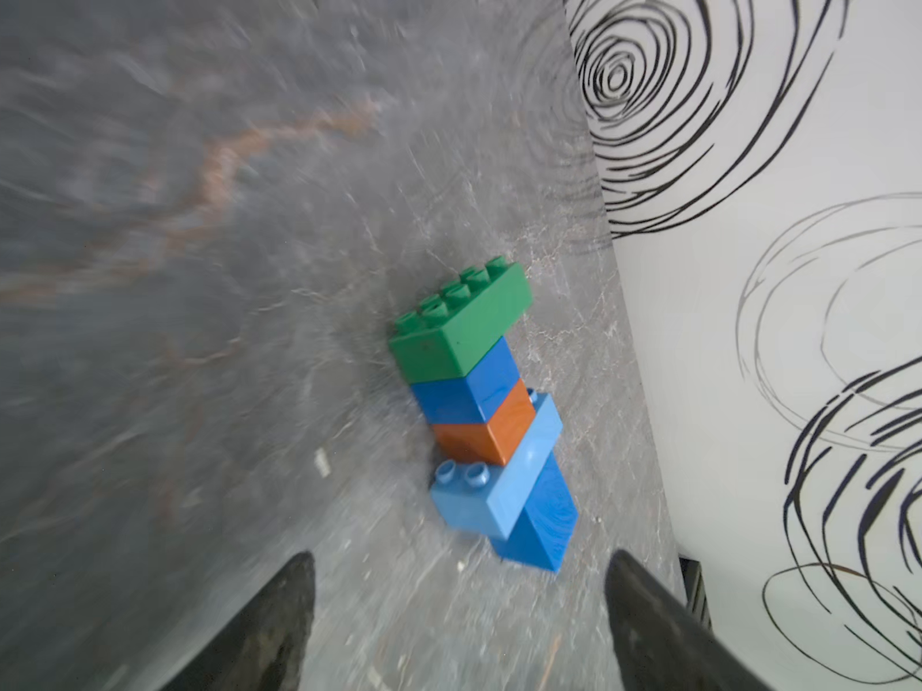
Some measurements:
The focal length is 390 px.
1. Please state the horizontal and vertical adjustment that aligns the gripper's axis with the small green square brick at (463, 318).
Right by 0.2 centimeters, up by 3.3 centimeters
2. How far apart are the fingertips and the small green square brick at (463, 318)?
7.8 centimeters
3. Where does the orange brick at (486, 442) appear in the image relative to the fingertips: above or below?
Above
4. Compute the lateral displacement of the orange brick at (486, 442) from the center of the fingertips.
Right by 1.1 centimeters
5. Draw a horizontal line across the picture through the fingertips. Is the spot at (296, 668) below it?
Yes
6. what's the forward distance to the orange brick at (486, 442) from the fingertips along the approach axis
5.7 centimeters
